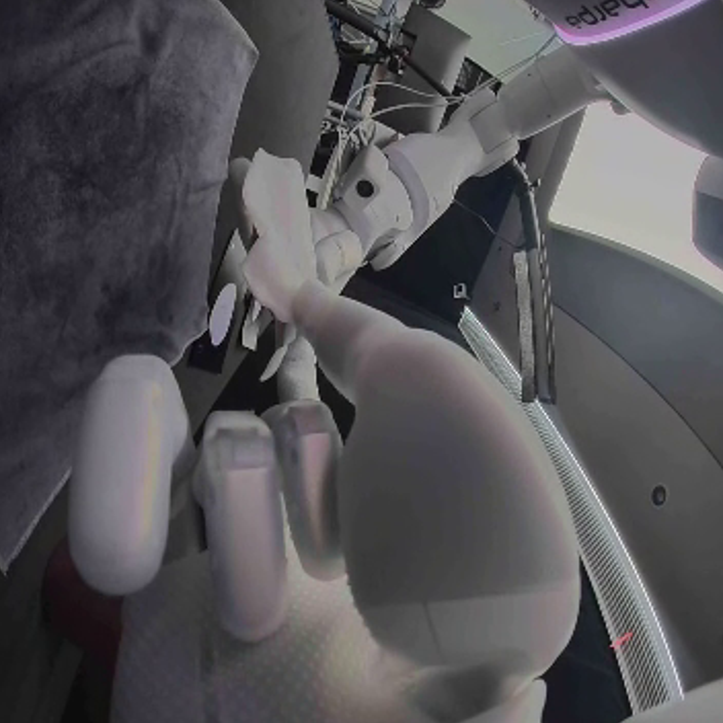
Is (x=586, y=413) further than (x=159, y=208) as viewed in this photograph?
Yes

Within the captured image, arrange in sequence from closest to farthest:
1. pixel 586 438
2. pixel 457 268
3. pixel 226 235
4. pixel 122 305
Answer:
pixel 122 305
pixel 226 235
pixel 586 438
pixel 457 268

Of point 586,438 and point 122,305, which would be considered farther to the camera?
point 586,438

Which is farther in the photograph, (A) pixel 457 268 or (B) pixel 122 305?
(A) pixel 457 268

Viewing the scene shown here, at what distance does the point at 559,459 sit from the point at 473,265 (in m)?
1.92

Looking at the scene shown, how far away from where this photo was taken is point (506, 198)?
237.6 centimetres

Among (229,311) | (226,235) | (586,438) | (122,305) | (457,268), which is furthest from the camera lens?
(457,268)

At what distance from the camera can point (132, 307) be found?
0.18 m

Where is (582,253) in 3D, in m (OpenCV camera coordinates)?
(1.481, -0.603, 1.471)

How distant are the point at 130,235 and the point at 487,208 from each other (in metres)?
2.90

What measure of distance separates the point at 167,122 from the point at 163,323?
156 millimetres

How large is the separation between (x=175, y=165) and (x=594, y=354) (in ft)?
6.32

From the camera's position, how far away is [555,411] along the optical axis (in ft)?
4.97

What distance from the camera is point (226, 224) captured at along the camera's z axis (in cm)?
32.8

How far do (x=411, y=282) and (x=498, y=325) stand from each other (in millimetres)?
979

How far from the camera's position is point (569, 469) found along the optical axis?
1285mm

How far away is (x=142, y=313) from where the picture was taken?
20.0 centimetres

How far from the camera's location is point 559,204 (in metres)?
1.63

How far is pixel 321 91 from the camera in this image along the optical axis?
1.635 ft

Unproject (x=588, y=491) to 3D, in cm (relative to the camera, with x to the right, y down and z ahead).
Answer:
(123.9, 53.9, 112.9)

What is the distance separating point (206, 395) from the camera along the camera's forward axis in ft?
1.38

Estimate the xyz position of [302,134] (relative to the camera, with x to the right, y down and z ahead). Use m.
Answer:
(-0.117, -0.382, 0.498)

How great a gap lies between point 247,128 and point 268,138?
78mm
